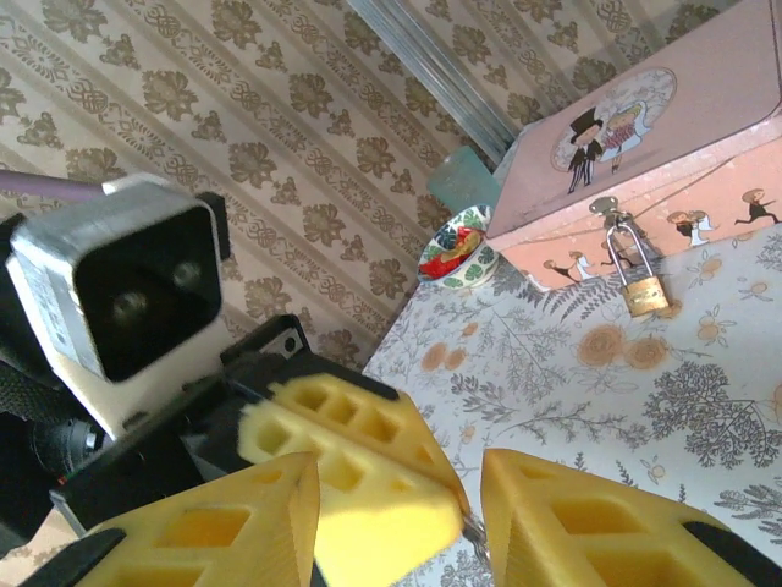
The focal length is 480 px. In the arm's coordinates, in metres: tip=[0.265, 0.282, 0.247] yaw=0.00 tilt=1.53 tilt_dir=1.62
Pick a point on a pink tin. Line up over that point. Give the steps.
Pink tin: pixel (677, 140)
Going straight down, the gripper lands: below the image
Offset right in the image ≈ 0.147 m
Offset up in the image ≈ 0.278 m
Image right, in the arm's axes = (cos(yaw), sin(yaw)) = (cos(0.00), sin(0.00)) = (1.000, 0.000)
Image up, in the arm's axes = (-sin(yaw), cos(yaw)) = (0.000, 1.000)
Move = offset right · image right + offset up · image up = 0.147 · (1.000, 0.000) + 0.278 · (0.000, 1.000) = (0.147, 0.278) m
Goal = tip + move = (0.265, 0.282) + (0.147, 0.278) = (0.412, 0.560) m
Length of the move = √(0.147² + 0.278²) = 0.314 m
Lined up already (within 0.02 m)? 0.314 ≥ 0.02, so no
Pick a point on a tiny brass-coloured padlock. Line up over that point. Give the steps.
Tiny brass-coloured padlock: pixel (644, 296)
Going straight down, the gripper lands: below the image
Offset right in the image ≈ 0.062 m
Offset up in the image ≈ 0.248 m
Image right, in the arm's axes = (cos(yaw), sin(yaw)) = (cos(0.00), sin(0.00)) = (1.000, 0.000)
Image up, in the arm's axes = (-sin(yaw), cos(yaw)) = (0.000, 1.000)
Move = offset right · image right + offset up · image up = 0.062 · (1.000, 0.000) + 0.248 · (0.000, 1.000) = (0.062, 0.248) m
Goal = tip + move = (0.265, 0.282) + (0.062, 0.248) = (0.327, 0.530) m
Length of the move = √(0.062² + 0.248²) = 0.256 m
Lined up already (within 0.02 m)? 0.256 ≥ 0.02, so no
